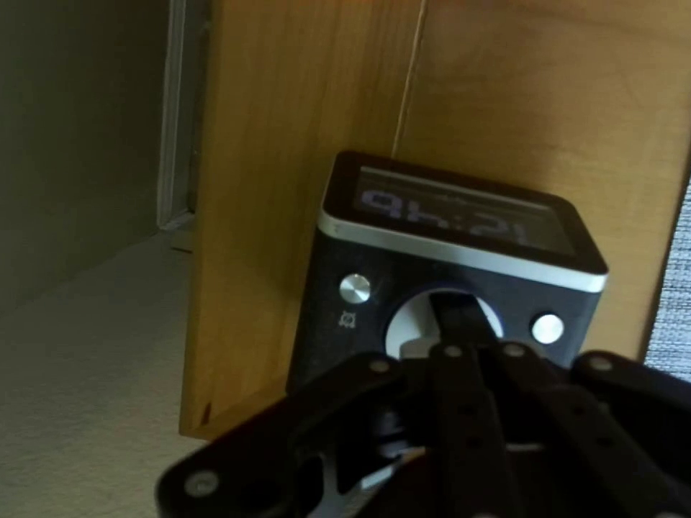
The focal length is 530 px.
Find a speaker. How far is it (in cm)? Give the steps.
Pixel: (447, 263)
Opposite edges: (307, 269), (590, 322)
Span in the image = √((590 − 307)² + (322 − 269)²) = 288 px
Real span ≈ 9.5 cm
Depth = focal length × real span / span in the image = 530 × 9.5 / 288 = 17.5 cm
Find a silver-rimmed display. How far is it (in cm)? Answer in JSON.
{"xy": [464, 215], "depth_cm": 18.7}
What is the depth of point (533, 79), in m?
0.214
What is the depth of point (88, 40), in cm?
55.1
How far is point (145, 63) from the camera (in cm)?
67.8
